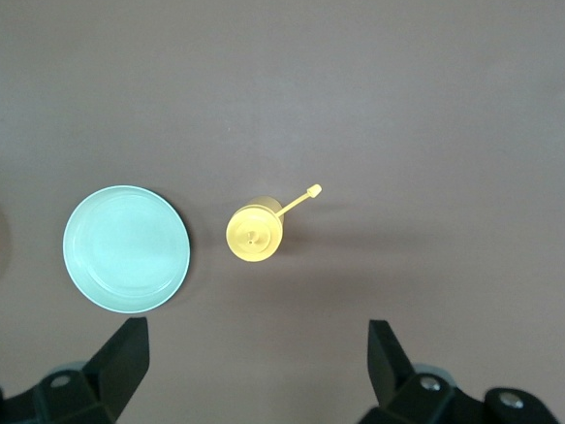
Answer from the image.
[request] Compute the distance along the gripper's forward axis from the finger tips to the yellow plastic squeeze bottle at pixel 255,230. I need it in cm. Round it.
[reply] approx. 25 cm
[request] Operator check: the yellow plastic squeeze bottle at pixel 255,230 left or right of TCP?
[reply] left
